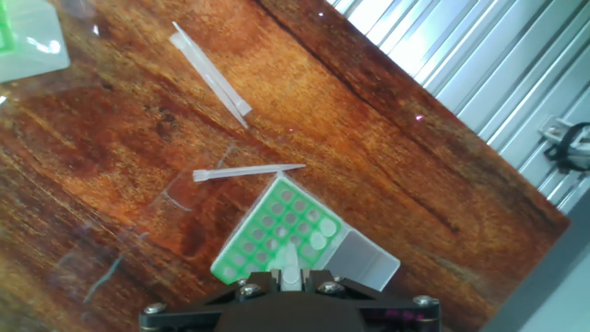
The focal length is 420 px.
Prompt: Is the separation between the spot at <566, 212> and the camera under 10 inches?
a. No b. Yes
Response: a.

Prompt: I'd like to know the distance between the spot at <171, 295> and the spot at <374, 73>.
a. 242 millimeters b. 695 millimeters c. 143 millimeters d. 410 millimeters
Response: d.

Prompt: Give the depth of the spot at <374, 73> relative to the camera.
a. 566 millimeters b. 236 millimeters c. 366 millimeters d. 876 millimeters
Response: a.

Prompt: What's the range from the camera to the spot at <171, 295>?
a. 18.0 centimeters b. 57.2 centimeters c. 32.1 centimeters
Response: b.

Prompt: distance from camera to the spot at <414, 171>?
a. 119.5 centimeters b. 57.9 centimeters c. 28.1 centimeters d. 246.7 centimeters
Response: b.

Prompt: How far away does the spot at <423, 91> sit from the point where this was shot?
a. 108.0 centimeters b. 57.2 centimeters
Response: b.

